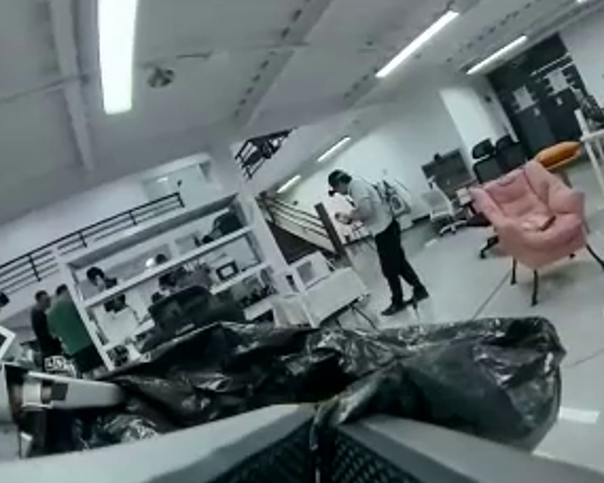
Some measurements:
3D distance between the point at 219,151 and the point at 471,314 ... 3.37 metres.
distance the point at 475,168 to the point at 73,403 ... 4.20 metres.
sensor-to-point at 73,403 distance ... 0.27 metres.
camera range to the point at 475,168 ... 3.57 metres.
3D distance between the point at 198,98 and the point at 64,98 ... 1.41 metres.
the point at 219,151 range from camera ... 3.93 metres.
